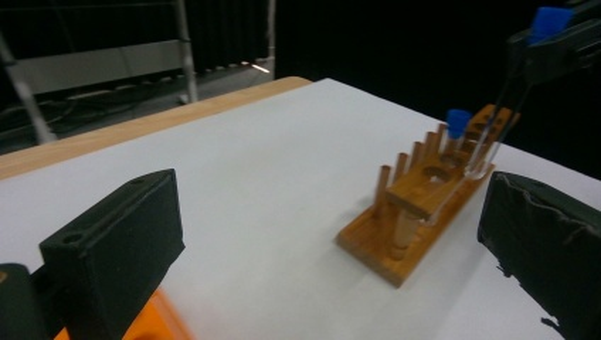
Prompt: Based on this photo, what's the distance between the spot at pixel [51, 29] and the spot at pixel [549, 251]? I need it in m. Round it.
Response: 2.07

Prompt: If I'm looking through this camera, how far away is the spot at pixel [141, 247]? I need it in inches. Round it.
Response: 3

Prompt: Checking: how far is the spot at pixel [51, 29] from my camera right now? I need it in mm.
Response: 1515

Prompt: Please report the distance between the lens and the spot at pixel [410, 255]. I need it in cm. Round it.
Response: 26

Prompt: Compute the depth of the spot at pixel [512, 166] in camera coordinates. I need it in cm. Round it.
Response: 41

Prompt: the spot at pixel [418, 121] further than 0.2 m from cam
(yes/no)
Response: yes

